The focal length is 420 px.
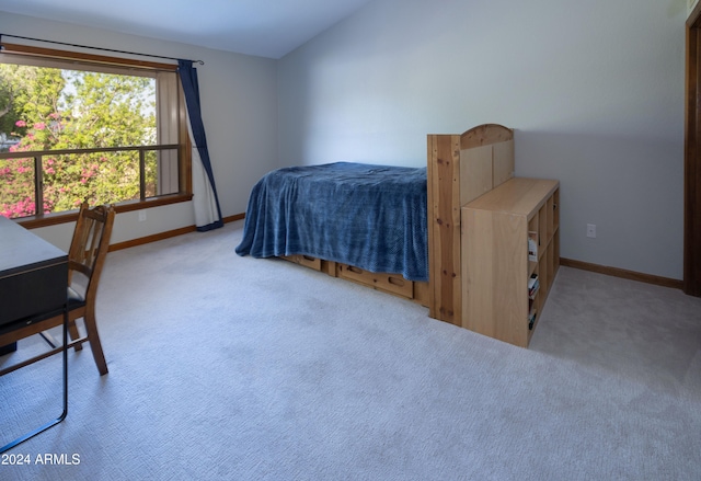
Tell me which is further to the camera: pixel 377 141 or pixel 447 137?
pixel 377 141

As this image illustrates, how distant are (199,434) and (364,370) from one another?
0.78m

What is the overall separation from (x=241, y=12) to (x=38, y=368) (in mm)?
3444

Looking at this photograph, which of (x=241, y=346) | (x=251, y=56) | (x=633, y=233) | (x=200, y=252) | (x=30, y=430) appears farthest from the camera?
(x=251, y=56)

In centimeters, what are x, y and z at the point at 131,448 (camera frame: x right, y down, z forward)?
(-80, 76, 154)

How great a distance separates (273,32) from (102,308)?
3401 millimetres

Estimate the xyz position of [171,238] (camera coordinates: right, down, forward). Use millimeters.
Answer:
(-1958, -24, 4621)

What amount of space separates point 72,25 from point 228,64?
1.66 metres

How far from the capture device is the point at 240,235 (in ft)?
15.3

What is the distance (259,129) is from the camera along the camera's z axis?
5.48 metres

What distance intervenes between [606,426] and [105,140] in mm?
4542

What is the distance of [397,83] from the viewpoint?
4379 millimetres

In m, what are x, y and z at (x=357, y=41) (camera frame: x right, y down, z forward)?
(0.08, -2.20, 4.66)

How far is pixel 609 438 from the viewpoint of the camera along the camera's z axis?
1.55m

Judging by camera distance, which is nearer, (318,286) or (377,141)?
(318,286)

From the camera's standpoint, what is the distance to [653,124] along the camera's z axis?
2.98 metres

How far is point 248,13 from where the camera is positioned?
13.4 feet

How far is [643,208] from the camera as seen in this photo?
10.2 feet

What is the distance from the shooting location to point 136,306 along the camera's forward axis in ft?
9.27

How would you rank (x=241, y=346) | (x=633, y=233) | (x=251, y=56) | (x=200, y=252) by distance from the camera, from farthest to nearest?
(x=251, y=56) > (x=200, y=252) > (x=633, y=233) > (x=241, y=346)

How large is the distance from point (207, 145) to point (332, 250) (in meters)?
2.52

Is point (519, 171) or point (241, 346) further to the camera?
point (519, 171)

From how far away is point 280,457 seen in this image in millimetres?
1499
